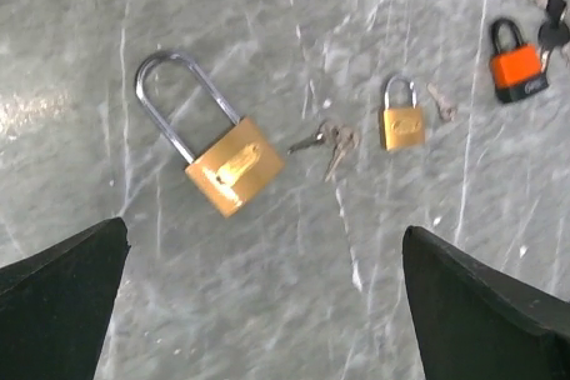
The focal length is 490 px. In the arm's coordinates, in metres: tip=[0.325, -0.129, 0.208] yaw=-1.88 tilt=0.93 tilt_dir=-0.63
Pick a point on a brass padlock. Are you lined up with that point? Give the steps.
Brass padlock: at (403, 123)
Going straight down, the gripper lands at: (166, 197)
Gap right in the image ≈ 0.180 m
Gap up in the image ≈ 0.057 m
Image right, in the arm's axes = (cos(yaw), sin(yaw)) = (cos(-1.88), sin(-1.88)) = (-0.304, -0.953)
Image up, in the arm's axes = (-sin(yaw), cos(yaw)) = (0.953, -0.304)
Move = gap right × image right + gap up × image up = 0.180 × (-0.304, -0.953) + 0.057 × (0.953, -0.304) = (0.000, -0.189) m
Target = tip + move = (0.325, -0.129) + (0.000, -0.189) = (0.325, -0.318) m
Distance to move = √(0.000² + (-0.189)²) = 0.189 m
Lined up (within 0.02 m)? 0.189 ≥ 0.02, so no
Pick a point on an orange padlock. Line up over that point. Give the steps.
Orange padlock: at (516, 68)
Going straight down, the gripper lands at: (166, 197)
Gap right in the image ≈ 0.288 m
Gap up in the image ≈ 0.107 m
Image right, in the arm's axes = (cos(yaw), sin(yaw)) = (cos(-1.88), sin(-1.88)) = (-0.304, -0.953)
Image up, in the arm's axes = (-sin(yaw), cos(yaw)) = (0.953, -0.304)
Move = gap right × image right + gap up × image up = 0.288 × (-0.304, -0.953) + 0.107 × (0.953, -0.304) = (0.014, -0.307) m
Target = tip + move = (0.325, -0.129) + (0.014, -0.307) = (0.339, -0.436) m
Distance to move = √(0.014² + (-0.307)²) = 0.307 m
Lined up before the move (within 0.02 m)? 0.307 ≥ 0.02, so no
